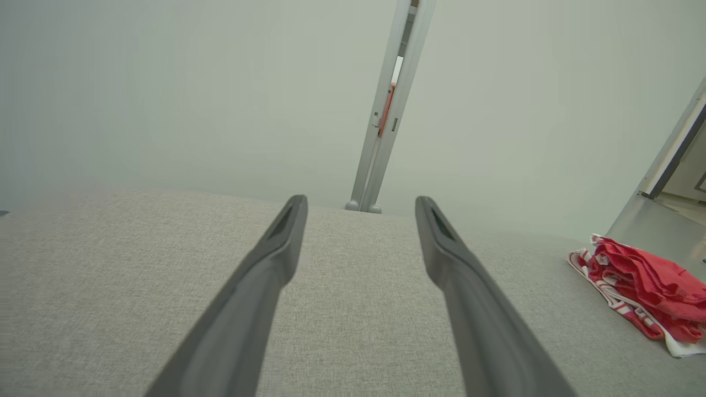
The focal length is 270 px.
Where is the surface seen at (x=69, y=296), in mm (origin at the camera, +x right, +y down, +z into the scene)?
(-242, 93, 218)

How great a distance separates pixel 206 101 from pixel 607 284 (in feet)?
2.82

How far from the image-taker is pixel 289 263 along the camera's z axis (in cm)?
8.2

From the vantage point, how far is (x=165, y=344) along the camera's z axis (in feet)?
0.67

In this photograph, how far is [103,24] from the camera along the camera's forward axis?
539 mm

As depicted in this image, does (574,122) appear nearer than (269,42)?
No

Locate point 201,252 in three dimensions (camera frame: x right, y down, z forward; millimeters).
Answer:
(-167, 71, 296)

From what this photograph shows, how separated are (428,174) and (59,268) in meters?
0.76

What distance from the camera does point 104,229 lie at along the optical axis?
301 mm

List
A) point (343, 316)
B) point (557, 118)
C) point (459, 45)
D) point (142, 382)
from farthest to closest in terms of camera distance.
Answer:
point (557, 118)
point (459, 45)
point (343, 316)
point (142, 382)

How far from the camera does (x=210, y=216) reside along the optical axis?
1.197 feet

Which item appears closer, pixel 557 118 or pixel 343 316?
pixel 343 316

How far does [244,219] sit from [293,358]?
0.700 ft

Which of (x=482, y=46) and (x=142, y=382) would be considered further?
(x=482, y=46)

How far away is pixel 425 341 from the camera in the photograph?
0.26 metres

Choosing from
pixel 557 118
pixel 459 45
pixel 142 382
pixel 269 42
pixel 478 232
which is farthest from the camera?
pixel 557 118

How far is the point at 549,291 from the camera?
0.37m

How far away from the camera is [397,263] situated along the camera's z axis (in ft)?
1.15

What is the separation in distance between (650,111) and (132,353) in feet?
4.30

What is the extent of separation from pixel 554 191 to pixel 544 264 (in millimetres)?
571

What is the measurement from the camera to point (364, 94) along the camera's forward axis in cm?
67.8

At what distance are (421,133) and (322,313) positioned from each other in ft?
1.94

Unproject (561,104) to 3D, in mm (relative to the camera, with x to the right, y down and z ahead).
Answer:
(597, -242, 751)
